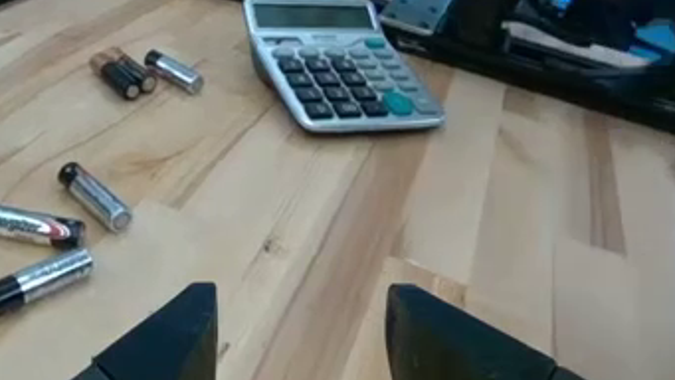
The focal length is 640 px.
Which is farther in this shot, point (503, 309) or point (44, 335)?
point (503, 309)

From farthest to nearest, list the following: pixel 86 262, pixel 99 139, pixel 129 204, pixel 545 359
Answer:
1. pixel 99 139
2. pixel 129 204
3. pixel 86 262
4. pixel 545 359

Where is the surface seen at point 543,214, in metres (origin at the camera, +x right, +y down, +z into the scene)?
(0.128, 0.016, 0.429)

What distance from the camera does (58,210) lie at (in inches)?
12.47

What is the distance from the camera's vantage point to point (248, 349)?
277mm

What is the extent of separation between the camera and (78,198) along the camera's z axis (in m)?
0.32

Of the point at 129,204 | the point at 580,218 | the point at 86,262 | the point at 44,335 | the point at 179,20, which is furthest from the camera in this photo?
the point at 179,20

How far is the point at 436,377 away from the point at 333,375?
0.20m

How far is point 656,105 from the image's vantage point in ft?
1.92

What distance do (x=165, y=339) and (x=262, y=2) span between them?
46.1 cm

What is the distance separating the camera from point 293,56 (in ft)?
1.60

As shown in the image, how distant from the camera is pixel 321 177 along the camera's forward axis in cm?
40.2

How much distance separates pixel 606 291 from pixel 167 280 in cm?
24.2

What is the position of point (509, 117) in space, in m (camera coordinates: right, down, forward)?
(0.135, -0.058, 0.541)

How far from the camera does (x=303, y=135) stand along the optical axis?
1.441ft

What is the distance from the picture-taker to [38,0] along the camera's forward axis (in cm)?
52.5

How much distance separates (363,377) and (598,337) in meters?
0.14

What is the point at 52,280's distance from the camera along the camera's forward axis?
0.871ft

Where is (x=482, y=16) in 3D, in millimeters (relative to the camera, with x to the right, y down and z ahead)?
(123, -151, 585)

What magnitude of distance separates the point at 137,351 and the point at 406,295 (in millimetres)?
44

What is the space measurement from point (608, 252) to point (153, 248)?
273 mm

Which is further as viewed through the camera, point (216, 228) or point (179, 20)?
point (179, 20)

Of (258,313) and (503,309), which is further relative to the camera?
(503,309)
